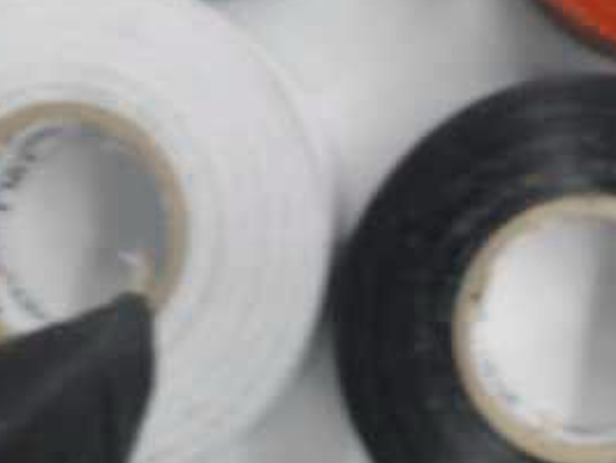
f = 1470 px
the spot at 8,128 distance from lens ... 8 inches
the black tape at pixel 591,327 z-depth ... 8 inches
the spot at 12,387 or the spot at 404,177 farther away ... the spot at 404,177
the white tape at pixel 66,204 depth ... 9 inches
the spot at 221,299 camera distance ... 8 inches
